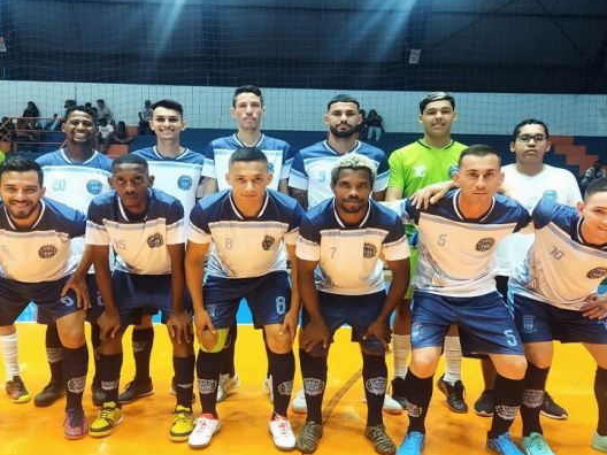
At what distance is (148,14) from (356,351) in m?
13.9

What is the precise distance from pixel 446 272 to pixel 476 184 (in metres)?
0.56

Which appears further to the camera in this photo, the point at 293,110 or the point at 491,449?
the point at 293,110

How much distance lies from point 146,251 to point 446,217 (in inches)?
73.1

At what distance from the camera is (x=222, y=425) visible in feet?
10.6

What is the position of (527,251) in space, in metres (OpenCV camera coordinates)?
(1.54, 0.17, 3.60)

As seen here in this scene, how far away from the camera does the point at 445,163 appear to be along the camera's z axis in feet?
12.1

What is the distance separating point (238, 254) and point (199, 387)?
880mm

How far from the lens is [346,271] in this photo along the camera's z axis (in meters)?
3.05

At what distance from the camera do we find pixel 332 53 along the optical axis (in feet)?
53.3

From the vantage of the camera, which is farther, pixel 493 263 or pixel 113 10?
pixel 113 10

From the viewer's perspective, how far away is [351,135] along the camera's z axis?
12.2 ft

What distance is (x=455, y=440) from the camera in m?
3.16

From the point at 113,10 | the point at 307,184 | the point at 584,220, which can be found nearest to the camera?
the point at 584,220

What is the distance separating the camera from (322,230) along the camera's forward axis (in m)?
2.97

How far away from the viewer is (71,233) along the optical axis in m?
3.12

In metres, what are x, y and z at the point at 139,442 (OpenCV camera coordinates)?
(-0.98, 1.29, 2.95)

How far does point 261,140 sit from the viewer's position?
13.0ft

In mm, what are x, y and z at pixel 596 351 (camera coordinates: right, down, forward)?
(1711, 728, 3058)

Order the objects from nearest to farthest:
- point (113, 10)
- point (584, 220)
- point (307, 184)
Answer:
point (584, 220) → point (307, 184) → point (113, 10)

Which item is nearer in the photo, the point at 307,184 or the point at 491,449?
the point at 491,449

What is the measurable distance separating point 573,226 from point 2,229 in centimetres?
341

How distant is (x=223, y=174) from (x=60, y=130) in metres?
12.5
